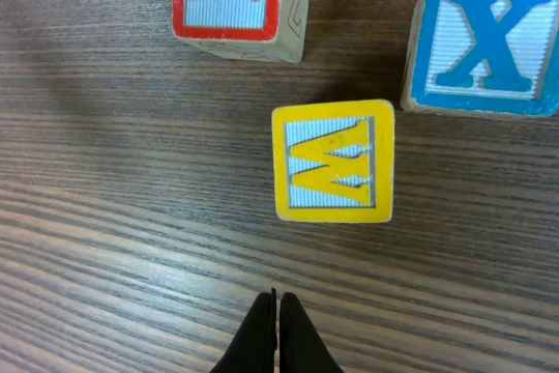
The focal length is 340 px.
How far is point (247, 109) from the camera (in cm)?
11.8
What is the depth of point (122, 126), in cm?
13.4
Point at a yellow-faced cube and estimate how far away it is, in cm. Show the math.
Pixel: (334, 138)
Edges: (274, 161), (393, 161)
Span in pixels = 393 - 274 = 119 px
Physical span ≈ 2.9 cm
Depth = focal length · physical span / span in pixels = 340 · 2.9 / 119 = 8.3 cm
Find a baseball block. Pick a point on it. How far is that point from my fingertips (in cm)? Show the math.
Where the fingertips would meet: pixel (276, 309), depth ≈ 9.5 cm
Baseball block: pixel (252, 30), depth ≈ 8.2 cm
Ahead = object depth - fingertip depth = 8.2 - 9.5 = -1.3 cm
Right of the fingertips ≈ -0.6 cm
Down from the fingertips ≈ -7.3 cm
Distance = √(ahead² + right² + down²) = √((-1.3)² + (-0.6)² + (-7.3)²) = 7.4 cm
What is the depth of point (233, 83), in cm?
11.8
